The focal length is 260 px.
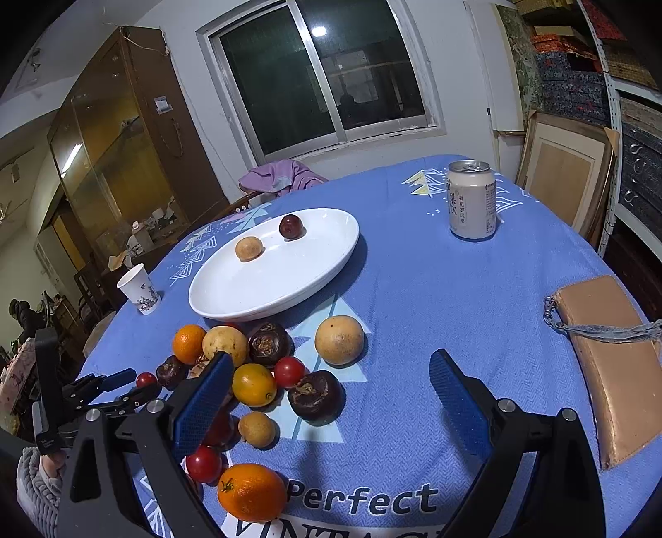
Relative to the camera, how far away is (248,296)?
0.322 m

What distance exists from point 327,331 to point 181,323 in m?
0.265

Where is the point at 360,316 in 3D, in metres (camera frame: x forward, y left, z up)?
(0.248, -0.027, -0.034)

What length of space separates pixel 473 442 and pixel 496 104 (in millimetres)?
1560

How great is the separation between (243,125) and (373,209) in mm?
1380

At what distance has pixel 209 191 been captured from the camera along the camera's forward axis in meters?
1.342

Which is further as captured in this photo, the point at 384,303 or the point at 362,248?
the point at 362,248

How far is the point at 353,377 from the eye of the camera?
0.643 feet

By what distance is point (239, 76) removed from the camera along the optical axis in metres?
1.128

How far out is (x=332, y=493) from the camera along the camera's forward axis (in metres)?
0.124

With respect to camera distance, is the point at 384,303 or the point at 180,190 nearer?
the point at 384,303

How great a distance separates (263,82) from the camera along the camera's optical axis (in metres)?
1.160

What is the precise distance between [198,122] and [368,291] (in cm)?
159.6

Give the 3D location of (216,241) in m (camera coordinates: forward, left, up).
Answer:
(0.571, 0.283, 0.101)

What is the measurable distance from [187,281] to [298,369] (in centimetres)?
37.3

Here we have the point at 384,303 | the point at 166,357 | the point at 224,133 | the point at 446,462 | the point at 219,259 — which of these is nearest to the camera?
the point at 446,462

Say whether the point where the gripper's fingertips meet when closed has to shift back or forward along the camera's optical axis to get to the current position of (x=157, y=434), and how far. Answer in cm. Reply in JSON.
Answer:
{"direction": "back", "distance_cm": 7.8}

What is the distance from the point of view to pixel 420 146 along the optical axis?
119.6 centimetres

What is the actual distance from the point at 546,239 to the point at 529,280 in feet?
0.285

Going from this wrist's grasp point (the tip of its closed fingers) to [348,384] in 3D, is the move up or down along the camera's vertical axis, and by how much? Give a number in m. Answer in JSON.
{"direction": "down", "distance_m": 0.045}

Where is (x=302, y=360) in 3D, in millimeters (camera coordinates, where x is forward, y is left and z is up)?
(226, 28, -72)

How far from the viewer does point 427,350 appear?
0.633ft

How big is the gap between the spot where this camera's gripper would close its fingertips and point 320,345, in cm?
7.7

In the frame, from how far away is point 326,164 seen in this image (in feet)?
4.443

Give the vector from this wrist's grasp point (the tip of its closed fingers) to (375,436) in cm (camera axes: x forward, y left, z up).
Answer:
(2.1, -2.8, -6.9)

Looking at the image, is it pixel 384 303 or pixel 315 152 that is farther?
pixel 315 152

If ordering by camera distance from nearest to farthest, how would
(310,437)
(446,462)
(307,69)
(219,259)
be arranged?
(446,462) → (310,437) → (219,259) → (307,69)
